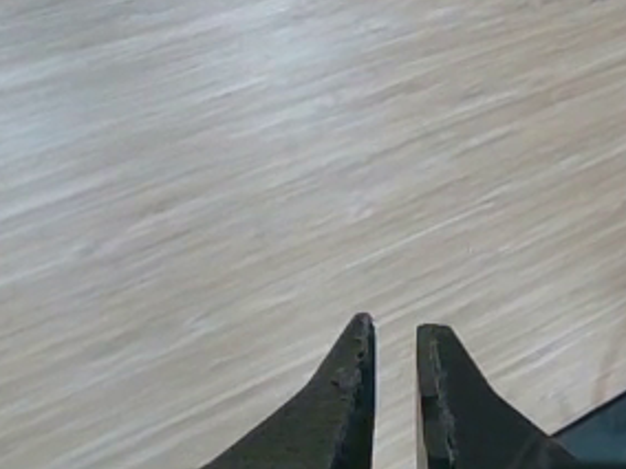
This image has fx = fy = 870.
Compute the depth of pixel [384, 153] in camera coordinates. 13.4 inches
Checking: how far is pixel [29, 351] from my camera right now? 12.2 inches
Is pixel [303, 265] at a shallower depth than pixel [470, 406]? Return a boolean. False
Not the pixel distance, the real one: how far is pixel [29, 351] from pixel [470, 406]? 9.5 inches
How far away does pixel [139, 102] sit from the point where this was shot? 11.4 inches
